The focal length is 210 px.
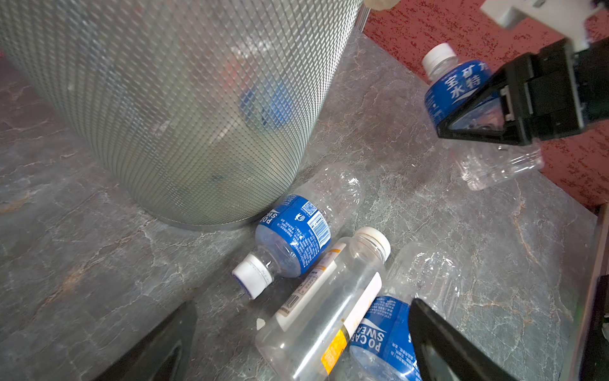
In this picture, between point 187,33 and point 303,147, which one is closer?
point 187,33

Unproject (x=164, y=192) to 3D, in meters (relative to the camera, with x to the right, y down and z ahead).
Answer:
(-0.108, 0.001, 0.165)

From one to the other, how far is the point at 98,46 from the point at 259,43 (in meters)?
0.061

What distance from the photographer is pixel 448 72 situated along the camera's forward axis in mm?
236

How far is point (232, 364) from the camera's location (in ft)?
0.598

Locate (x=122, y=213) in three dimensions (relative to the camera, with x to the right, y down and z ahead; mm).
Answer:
(-193, 22, 225)

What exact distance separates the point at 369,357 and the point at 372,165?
0.815 feet

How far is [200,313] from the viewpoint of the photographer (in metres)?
0.196

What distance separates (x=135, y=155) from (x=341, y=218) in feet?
0.579

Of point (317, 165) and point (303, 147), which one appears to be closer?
point (303, 147)

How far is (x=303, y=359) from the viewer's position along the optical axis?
151mm

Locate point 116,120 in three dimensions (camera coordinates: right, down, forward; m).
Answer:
(-0.096, -0.033, 0.108)

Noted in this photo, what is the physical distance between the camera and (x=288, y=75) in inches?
4.73

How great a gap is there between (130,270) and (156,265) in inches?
0.85

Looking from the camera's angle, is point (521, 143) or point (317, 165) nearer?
point (521, 143)

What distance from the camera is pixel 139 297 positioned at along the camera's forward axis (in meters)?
0.192

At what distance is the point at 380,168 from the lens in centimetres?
35.0

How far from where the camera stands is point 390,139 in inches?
15.56

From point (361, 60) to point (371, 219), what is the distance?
0.421 metres

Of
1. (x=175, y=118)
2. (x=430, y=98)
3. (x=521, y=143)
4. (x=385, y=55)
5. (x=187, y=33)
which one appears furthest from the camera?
(x=385, y=55)

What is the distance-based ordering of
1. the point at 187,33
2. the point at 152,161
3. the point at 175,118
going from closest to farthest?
1. the point at 187,33
2. the point at 175,118
3. the point at 152,161

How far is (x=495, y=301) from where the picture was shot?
27.1cm

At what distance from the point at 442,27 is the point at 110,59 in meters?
0.703
